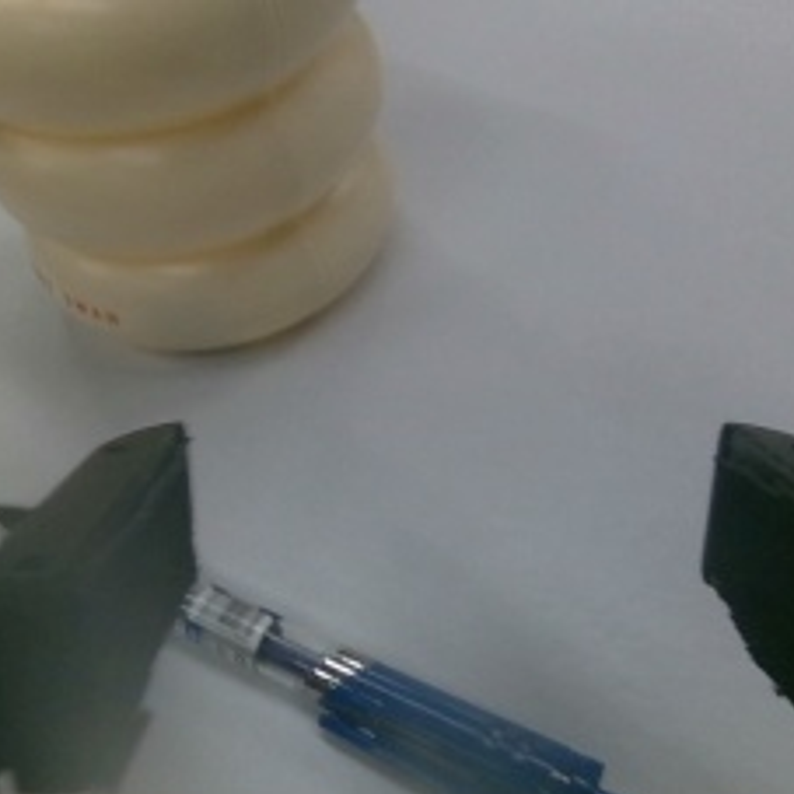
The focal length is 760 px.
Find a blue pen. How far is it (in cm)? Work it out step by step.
Position in the image: (442, 743)
Opposite edges: (396, 769), (432, 690)
Apparent size = sqrt((432 - 396)^2 + (769 - 690)^2) = 87 px
Real size ≈ 1.6 cm
Distance = focal length * real size / apparent size = 760 * 1.6 / 87 = 14.0 cm
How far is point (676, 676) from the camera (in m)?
0.142
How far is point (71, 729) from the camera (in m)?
0.066
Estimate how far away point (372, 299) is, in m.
0.212
